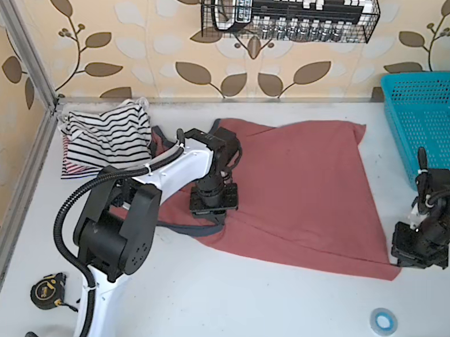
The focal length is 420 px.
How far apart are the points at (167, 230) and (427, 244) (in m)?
0.534
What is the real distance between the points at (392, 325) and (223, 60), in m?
0.746
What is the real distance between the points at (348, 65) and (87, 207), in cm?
85.2
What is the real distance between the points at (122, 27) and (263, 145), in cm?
47.3
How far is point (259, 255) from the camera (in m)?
0.928
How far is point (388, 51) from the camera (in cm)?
113.5
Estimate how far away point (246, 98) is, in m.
1.264
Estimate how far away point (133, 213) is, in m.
0.557
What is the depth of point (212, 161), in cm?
73.6
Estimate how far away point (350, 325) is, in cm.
84.5
